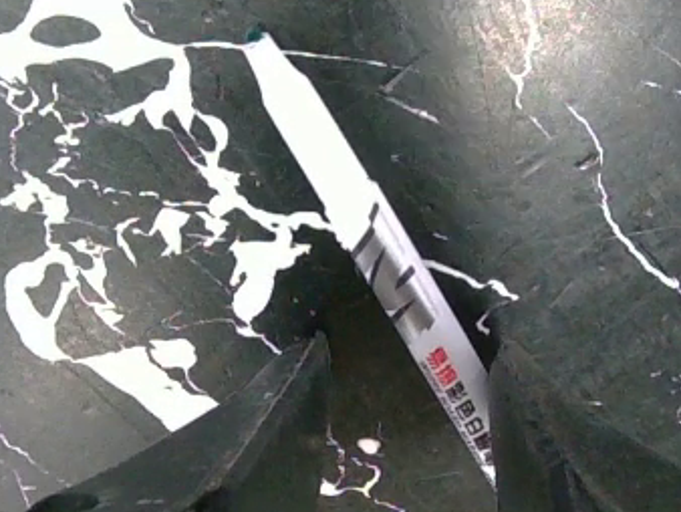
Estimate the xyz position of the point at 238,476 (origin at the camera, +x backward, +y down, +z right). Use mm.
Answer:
(-84, 23, -10)

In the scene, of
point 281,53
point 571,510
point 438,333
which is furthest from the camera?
point 438,333

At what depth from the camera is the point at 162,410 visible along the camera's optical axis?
0.155m

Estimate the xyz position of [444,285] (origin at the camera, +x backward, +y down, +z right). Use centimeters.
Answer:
(-14.5, 0.5, 1.9)

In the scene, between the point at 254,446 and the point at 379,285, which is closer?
the point at 254,446

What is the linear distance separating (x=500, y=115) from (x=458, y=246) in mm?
25

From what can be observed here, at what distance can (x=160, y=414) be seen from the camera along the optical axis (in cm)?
15.5

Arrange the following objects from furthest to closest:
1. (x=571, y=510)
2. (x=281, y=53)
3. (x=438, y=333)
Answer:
1. (x=438, y=333)
2. (x=281, y=53)
3. (x=571, y=510)

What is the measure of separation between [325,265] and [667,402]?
0.078m

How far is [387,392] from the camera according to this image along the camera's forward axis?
6.10 inches

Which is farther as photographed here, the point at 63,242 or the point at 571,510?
the point at 63,242

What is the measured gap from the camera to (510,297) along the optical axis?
14.6 centimetres

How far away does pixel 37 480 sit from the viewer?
0.161 metres

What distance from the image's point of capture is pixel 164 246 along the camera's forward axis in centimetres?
14.0

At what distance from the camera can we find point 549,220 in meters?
0.140

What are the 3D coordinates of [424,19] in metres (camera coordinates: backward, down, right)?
(-0.123, -0.037, 0.013)

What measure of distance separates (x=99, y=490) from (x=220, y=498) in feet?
0.040

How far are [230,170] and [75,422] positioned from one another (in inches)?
2.36

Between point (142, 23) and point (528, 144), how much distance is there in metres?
0.065

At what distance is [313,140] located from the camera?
126mm

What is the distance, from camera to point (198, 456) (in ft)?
0.299

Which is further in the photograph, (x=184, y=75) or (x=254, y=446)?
(x=184, y=75)

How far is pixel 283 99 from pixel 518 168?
4.2cm
